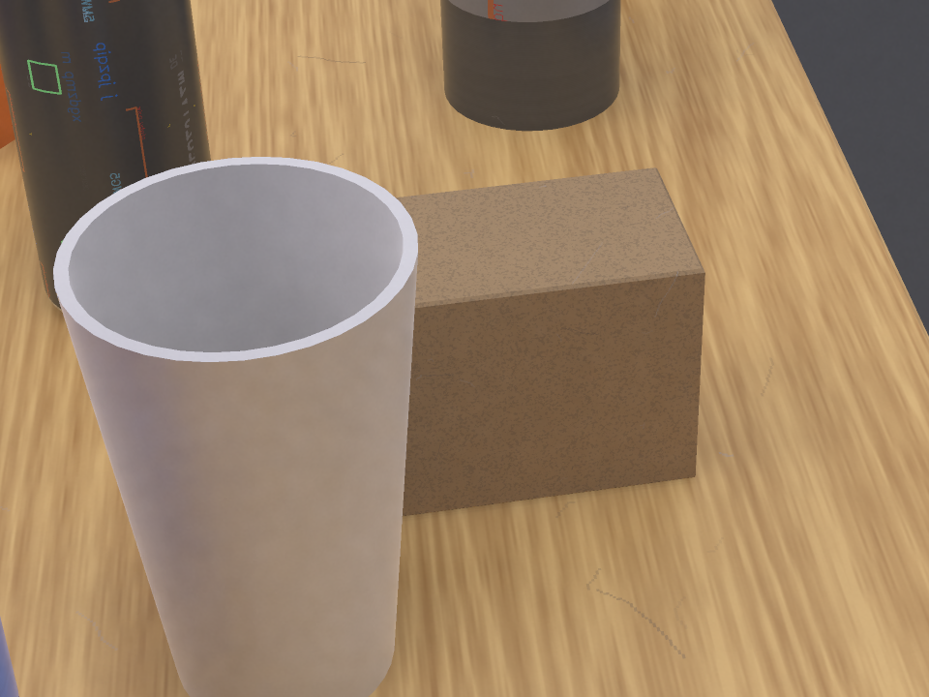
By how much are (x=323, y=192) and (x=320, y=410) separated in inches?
2.39

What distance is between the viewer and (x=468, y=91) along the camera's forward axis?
2.140 feet

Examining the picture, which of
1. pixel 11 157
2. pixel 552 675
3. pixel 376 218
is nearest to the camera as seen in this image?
pixel 376 218

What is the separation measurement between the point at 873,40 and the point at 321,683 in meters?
1.663

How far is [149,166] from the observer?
21.13 inches

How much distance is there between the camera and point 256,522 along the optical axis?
1.304 ft

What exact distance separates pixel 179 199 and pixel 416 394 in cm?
8.5

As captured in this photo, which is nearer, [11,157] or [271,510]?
[271,510]

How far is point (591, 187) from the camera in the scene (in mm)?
500

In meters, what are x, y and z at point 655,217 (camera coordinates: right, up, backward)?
(0.047, 0.032, -0.488)

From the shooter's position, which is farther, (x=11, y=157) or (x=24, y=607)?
(x=11, y=157)

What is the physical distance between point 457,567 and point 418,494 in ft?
0.075

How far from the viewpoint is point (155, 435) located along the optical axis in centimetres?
38.6

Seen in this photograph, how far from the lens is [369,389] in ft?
1.277

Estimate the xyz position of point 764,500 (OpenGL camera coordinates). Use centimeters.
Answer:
(7.6, -3.8, -50.1)

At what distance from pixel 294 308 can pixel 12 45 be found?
13.2cm

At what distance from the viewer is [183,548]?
0.408 m

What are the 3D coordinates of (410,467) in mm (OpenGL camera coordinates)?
(-13, -29, -490)

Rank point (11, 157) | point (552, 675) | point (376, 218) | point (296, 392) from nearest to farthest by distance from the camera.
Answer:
point (296, 392), point (376, 218), point (552, 675), point (11, 157)

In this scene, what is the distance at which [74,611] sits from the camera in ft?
1.565

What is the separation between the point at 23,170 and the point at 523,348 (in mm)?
164

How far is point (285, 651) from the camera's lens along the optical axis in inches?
16.76
